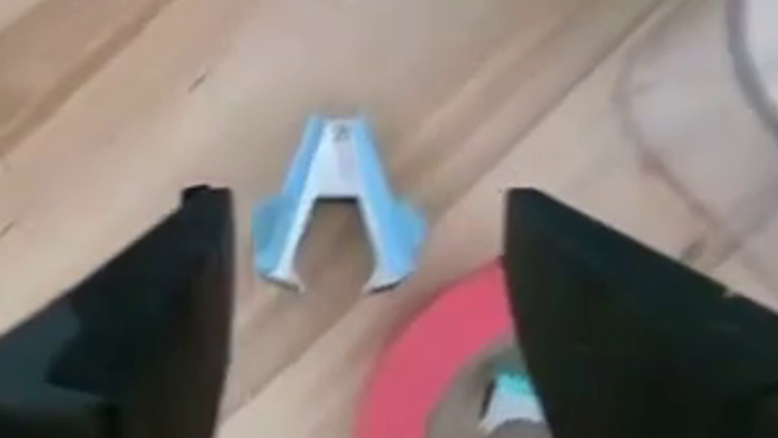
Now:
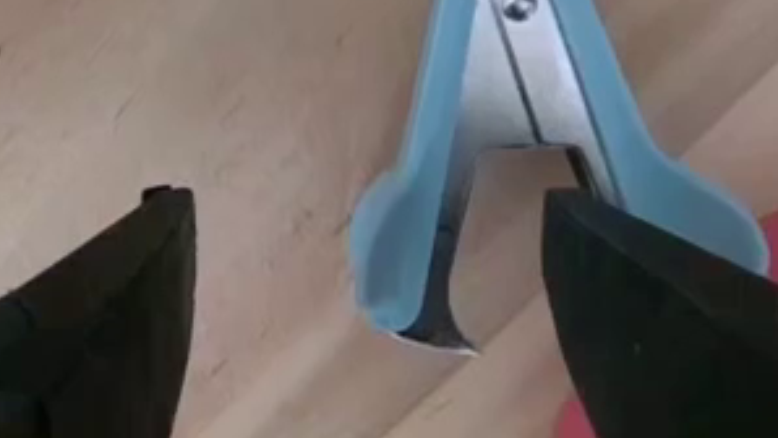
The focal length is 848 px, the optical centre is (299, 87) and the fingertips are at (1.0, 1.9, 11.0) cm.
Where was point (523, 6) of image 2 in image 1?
[343, 136]
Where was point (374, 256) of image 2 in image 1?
[262, 235]
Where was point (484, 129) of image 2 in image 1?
[320, 187]
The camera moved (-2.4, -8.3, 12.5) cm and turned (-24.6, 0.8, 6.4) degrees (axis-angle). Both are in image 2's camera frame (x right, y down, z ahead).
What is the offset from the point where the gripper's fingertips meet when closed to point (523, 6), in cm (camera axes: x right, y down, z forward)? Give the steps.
In image 1: (343, 136)
Lens distortion: small
Without the rotation = (343, 136) rotated by (24.6, -0.8, -6.4) degrees = (318, -248)
Shift in y = -248 - 6 = -254 px
Pixels from centre = -248 - 87 = -335 px
Depth = (focal length * move down - pixels from centre * move ahead) / shift = (848 * (-8.3) - (-335) * 12.5) / (-254) = (-7038.4 - (-4187.5)) / (-254) = -2850.9 / (-254) = 11.2 cm
Right of the camera = (x - centre x) * depth / focal length = (523 - 299) * 11.2 / 848 = 3.0 cm
Down from the camera = (y - centre y) * depth / focal length = (6 - 87) * 11.2 / 848 = -1.1 cm
From the fingertips = (right, down, depth) - fingertips = (3.0, -1.1, 11.2) - (1.0, 1.9, 11.0) = (2.0, -3.0, 0.2) cm
Between the fingers? no
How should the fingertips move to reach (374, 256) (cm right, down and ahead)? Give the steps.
In image 1: (262, 235)
Lens distortion: small
Without the rotation = (262, 235) rotated by (24.6, -0.8, -6.4) degrees = (245, -131)
Shift in y = -131 - 256 = -387 px
Pixels from centre = -131 - 87 = -218 px
Depth = (focal length * move down - pixels from centre * move ahead) / shift = (848 * (-8.3) - (-218) * 12.5) / (-387) = (-7038.4 - (-2725)) / (-387) = -4313.4 / (-387) = 11.1 cm
Right of the camera = (x - centre x) * depth / focal length = (374 - 299) * 11.1 / 848 = 1.0 cm
Down from the camera = (y - centre y) * depth / focal length = (256 - 87) * 11.1 / 848 = 2.2 cm
From the fingertips = (right, down, depth) - fingertips = (1.0, 2.2, 11.1) - (1.0, 1.9, 11.0) = (0.0, 0.3, 0.1) cm
Between the fingers? yes
